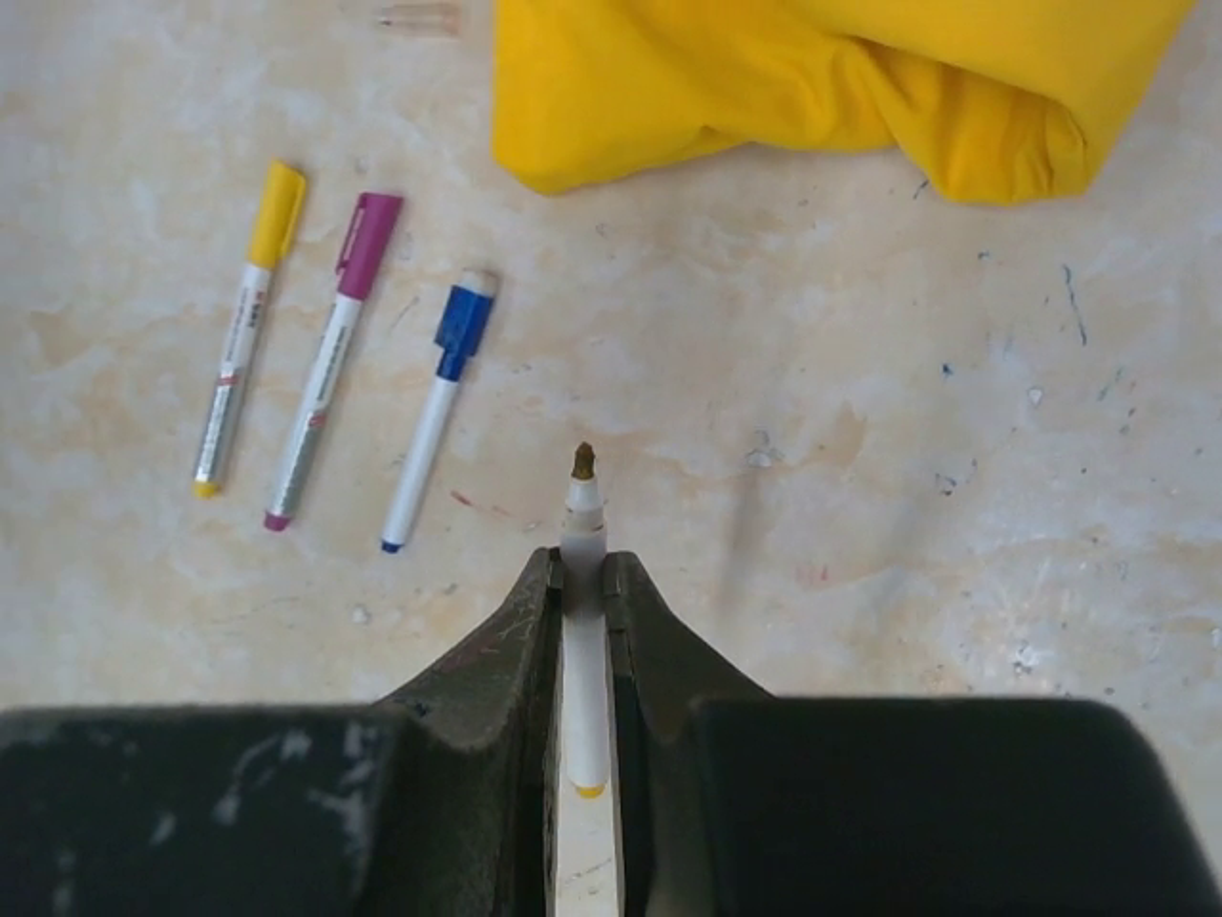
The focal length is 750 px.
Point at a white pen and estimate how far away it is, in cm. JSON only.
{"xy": [375, 214], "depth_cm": 27.6}
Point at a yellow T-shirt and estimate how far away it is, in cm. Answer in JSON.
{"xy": [625, 96], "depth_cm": 21.8}
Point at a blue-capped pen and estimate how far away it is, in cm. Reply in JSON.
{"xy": [468, 306], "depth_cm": 26.4}
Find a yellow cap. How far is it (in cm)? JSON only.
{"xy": [287, 182], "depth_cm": 28.9}
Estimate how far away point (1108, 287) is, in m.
0.214
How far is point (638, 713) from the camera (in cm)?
7.4
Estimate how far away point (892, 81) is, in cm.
20.0
